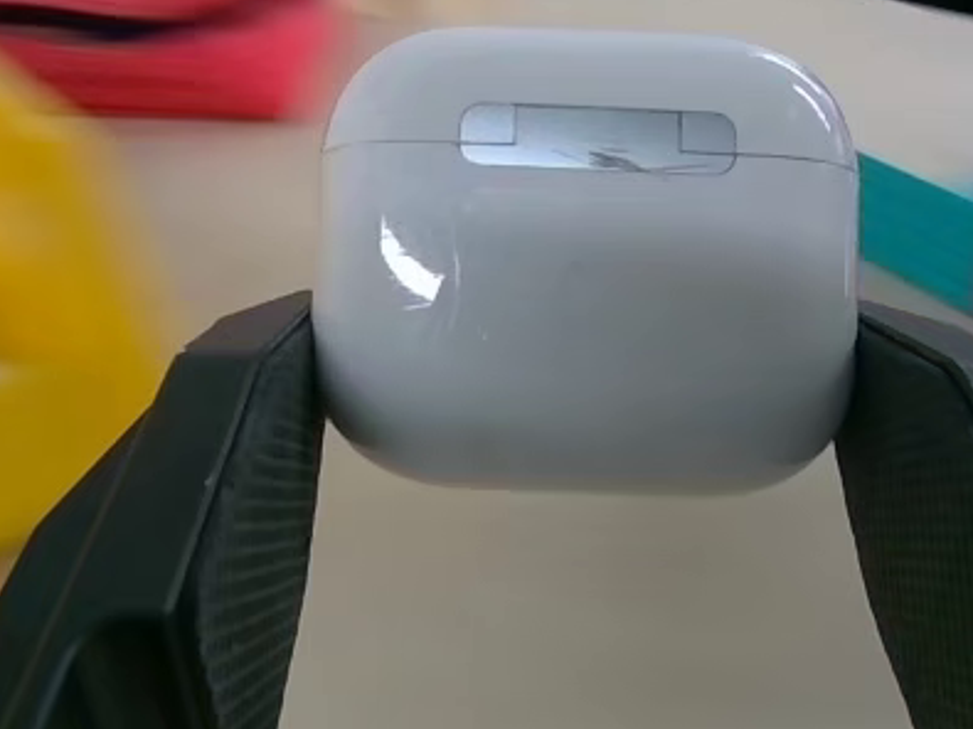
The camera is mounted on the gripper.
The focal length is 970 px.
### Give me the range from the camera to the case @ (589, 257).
It's 3.4 in away.

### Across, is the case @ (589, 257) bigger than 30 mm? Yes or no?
yes

